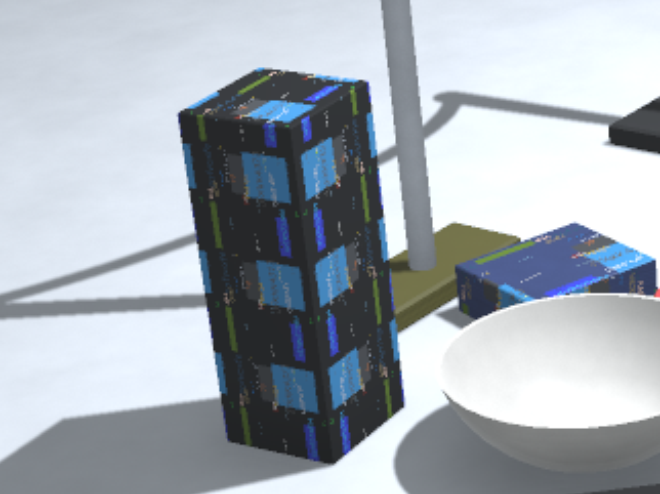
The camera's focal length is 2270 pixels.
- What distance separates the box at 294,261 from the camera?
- ~1.10m
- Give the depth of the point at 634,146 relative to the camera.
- ~1.49m
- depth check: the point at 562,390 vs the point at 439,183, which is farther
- the point at 439,183
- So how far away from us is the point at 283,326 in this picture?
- ~1.12m
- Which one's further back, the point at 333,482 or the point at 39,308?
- the point at 39,308
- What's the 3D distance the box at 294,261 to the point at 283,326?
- ~0.04m
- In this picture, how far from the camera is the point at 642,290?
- ~1.26m
